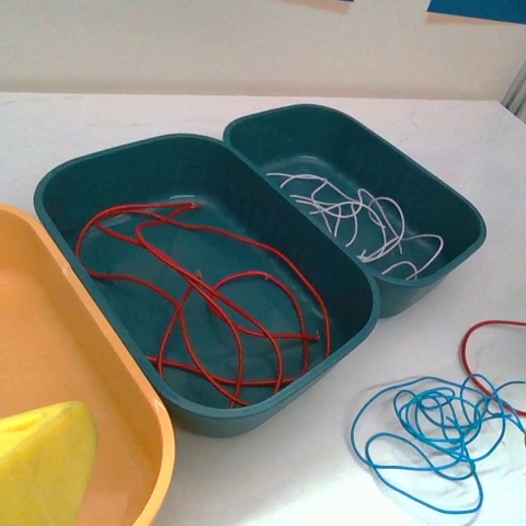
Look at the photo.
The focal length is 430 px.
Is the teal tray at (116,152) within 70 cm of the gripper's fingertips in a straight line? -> Yes.
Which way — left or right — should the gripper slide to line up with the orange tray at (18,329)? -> left
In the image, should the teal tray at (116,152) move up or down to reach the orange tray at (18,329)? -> down
